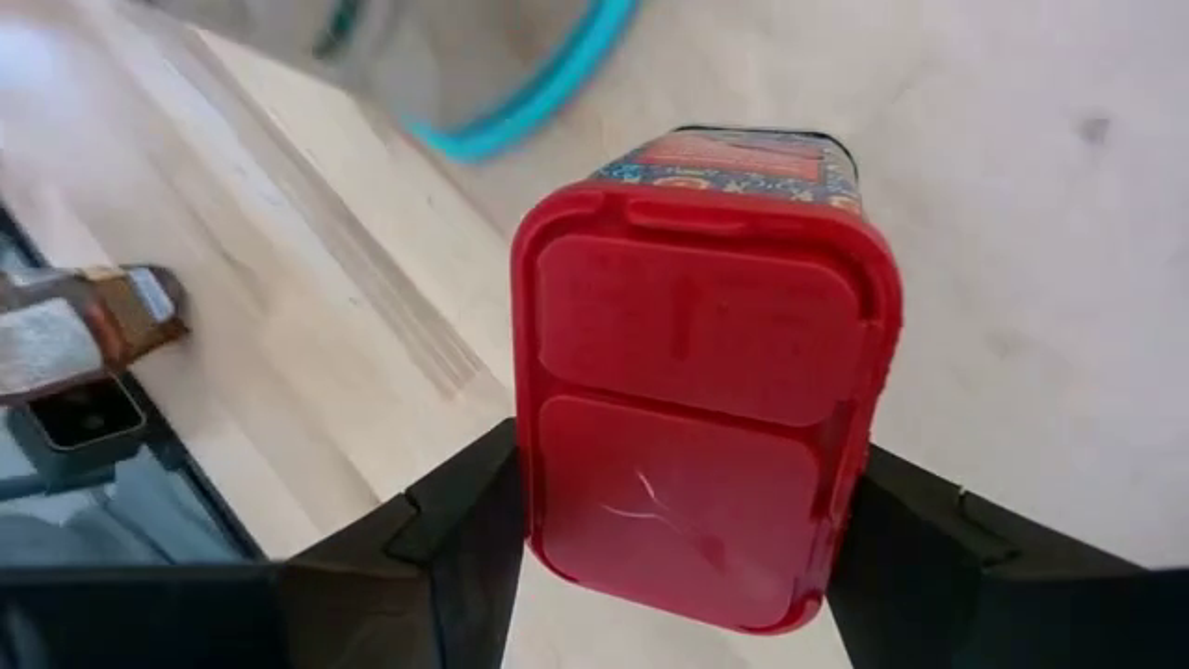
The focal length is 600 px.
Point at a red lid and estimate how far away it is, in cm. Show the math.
Position in the image: (703, 437)
Opposite edges: (518, 387), (868, 426)
Size in pixels = √((868 - 518)² + (426 - 387)²) = 352 px
Physical size ≈ 4.7 cm
Distance from the camera = focal length × physical size / size in pixels = 600 × 4.7 / 352 = 8.0 cm
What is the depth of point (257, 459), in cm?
31.9
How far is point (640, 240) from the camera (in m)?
0.074
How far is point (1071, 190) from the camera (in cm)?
17.0
